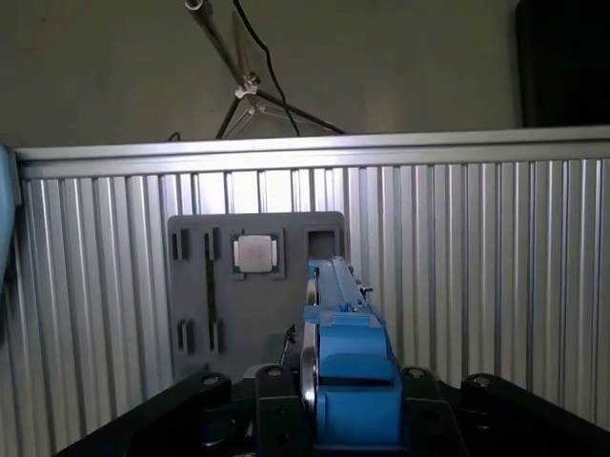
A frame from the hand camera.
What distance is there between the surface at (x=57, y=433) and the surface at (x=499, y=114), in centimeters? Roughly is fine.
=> 139cm
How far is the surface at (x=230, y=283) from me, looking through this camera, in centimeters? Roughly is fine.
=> 44cm
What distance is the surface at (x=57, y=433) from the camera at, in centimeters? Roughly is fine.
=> 46cm
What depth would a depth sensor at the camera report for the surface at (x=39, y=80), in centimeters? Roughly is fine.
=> 126cm
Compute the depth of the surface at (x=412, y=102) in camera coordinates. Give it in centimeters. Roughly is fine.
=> 124cm
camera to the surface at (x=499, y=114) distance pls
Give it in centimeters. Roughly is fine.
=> 124cm
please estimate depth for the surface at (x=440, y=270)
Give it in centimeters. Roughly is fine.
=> 45cm
